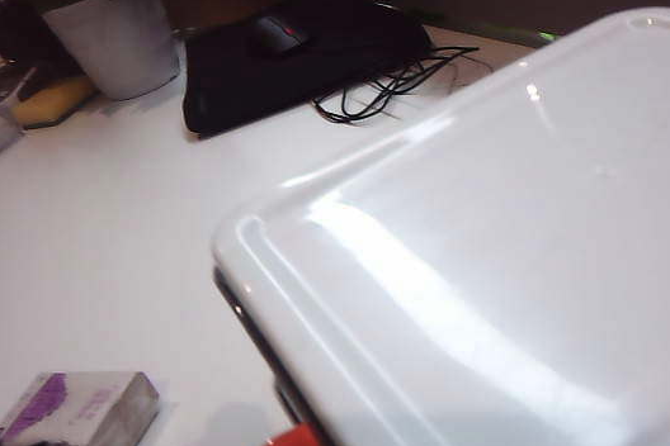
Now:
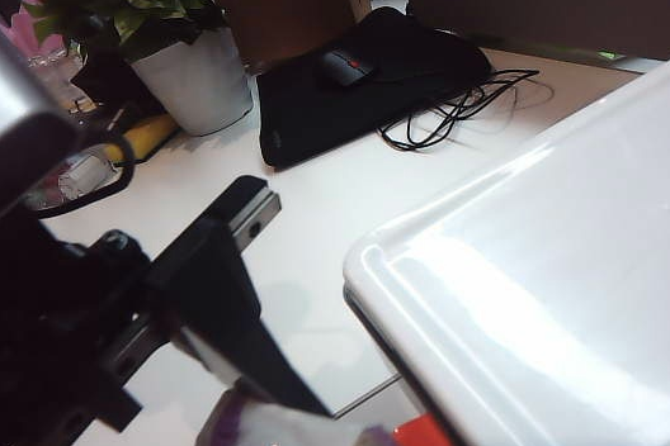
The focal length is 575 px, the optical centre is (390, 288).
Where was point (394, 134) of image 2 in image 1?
[328, 106]
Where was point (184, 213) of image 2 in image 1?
[96, 180]
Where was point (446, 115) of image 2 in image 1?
[382, 89]
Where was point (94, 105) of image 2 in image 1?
[4, 63]
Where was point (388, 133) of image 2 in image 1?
[323, 104]
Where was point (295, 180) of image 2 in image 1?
[217, 149]
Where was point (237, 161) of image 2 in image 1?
[159, 127]
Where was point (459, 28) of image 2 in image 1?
[400, 3]
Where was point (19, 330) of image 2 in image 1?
out of view
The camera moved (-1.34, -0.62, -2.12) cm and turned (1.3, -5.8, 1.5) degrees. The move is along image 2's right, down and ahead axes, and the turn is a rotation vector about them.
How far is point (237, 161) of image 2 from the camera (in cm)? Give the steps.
In image 1: (159, 127)
Lens distortion: small
With the camera's turn undone = (159, 127) rotated by (-1.3, 5.8, -1.5) degrees = (222, 151)
Disparity in x = 222 − 237 = -15 px
Pixels from centre = 222 − 390 = -168 px
Depth = (focal length × move right − pixels from centre × move ahead) ÷ disparity = (575 × (-1.34) − (-168) × (-2.12)) ÷ (-15) = (-770.5 − 356.16) ÷ (-15) = -1126.66 ÷ (-15) = 75.1 cm
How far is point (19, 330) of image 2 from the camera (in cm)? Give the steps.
In image 1: out of view, so can't triangulate
Estimated depth ≈ 14.8 cm
